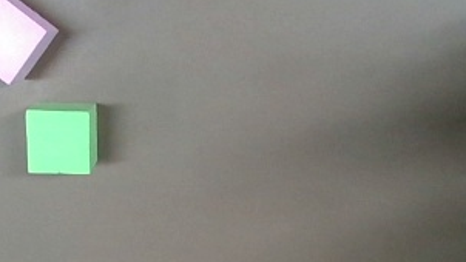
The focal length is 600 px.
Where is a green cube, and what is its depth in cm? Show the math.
Position in the image: (64, 142)
Opposite edges: (27, 138), (96, 138)
Size in pixels = 96 − 27 = 69 px
Physical size ≈ 6.4 cm
Depth = focal length × physical size ÷ size in pixels = 600 × 6.4 ÷ 69 = 55.7 cm
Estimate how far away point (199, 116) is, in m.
0.61
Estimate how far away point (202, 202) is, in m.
0.63
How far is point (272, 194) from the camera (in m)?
0.63
